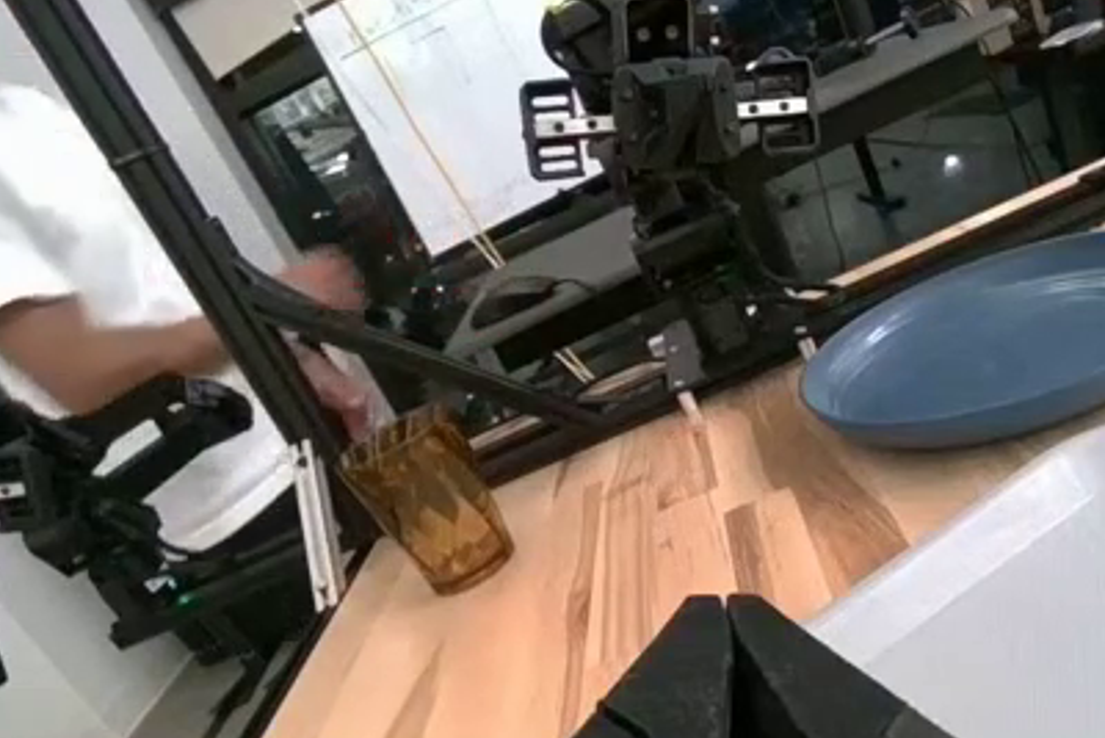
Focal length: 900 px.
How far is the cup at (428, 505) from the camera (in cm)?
60.9
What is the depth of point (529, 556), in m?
0.624
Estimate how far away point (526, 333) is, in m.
1.104
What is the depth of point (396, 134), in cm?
307.2
